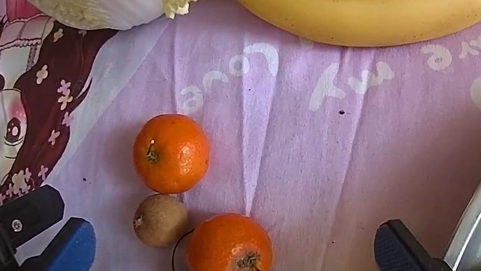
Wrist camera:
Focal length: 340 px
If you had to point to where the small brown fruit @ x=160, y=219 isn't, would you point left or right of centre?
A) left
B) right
B

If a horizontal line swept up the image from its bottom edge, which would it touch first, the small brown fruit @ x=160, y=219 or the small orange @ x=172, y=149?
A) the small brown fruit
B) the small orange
A

